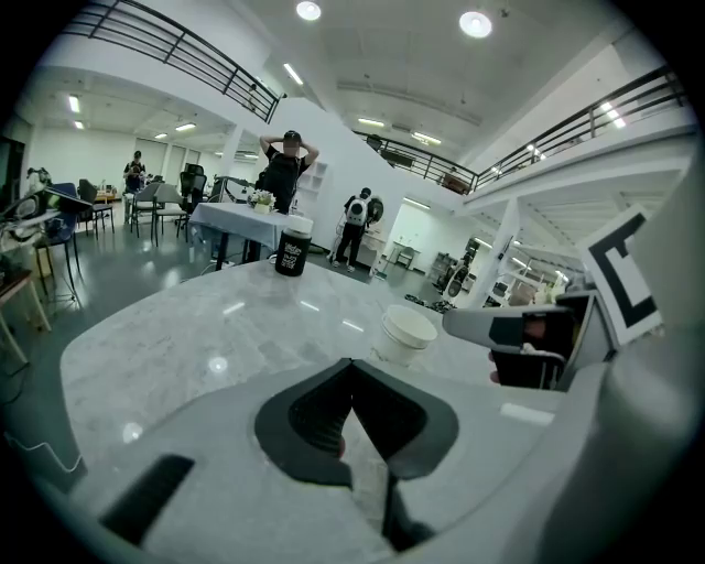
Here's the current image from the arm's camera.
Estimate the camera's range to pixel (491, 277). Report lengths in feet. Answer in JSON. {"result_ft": 7.5}
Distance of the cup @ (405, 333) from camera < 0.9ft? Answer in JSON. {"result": true}
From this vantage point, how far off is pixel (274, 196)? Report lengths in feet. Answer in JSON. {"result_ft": 5.1}
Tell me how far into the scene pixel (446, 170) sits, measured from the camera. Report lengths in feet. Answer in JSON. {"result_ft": 13.7}
